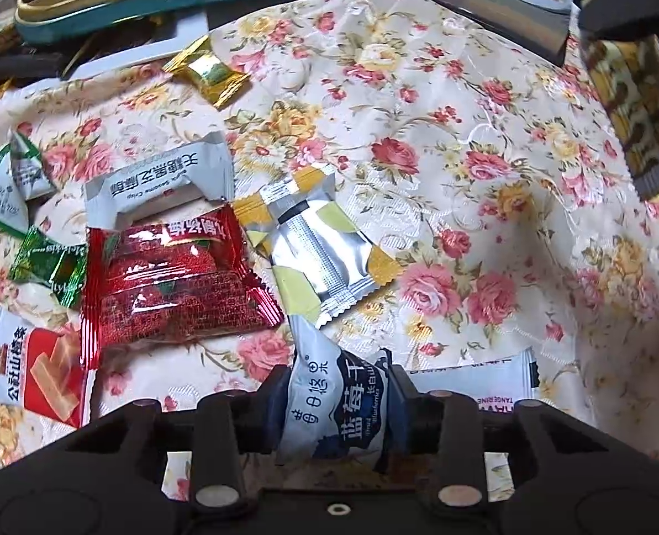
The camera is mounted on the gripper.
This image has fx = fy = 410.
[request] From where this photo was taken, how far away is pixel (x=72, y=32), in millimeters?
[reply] 195 millimeters
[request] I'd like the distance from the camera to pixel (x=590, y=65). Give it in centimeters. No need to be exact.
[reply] 7 centimeters
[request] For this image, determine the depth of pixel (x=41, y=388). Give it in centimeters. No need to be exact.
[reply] 14 centimeters
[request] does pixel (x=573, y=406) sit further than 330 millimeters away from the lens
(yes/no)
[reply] no
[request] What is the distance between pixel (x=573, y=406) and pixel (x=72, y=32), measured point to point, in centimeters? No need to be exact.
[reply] 35 centimeters
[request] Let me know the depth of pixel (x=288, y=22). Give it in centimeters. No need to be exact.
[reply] 23 centimeters
